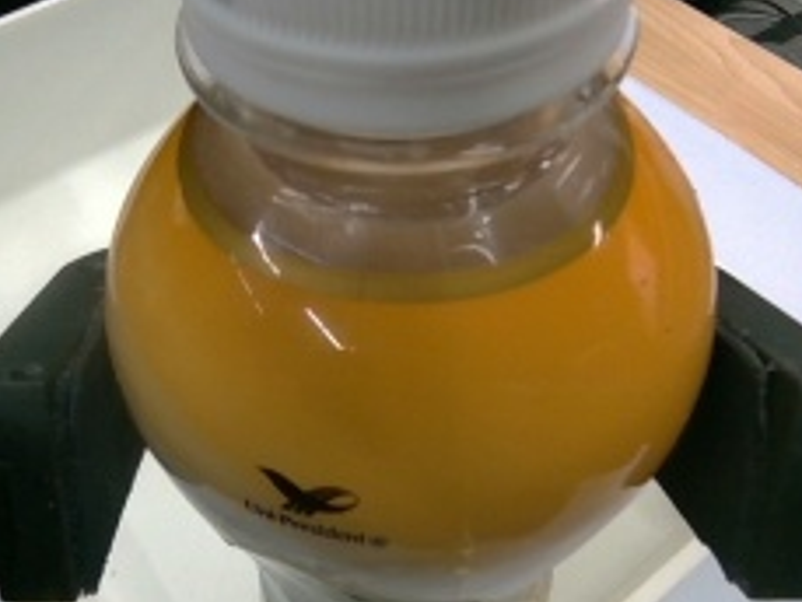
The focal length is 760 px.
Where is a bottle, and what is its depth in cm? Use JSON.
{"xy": [411, 264], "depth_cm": 6.1}
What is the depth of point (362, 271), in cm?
6.1
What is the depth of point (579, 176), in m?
0.063
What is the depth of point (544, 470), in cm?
6.5
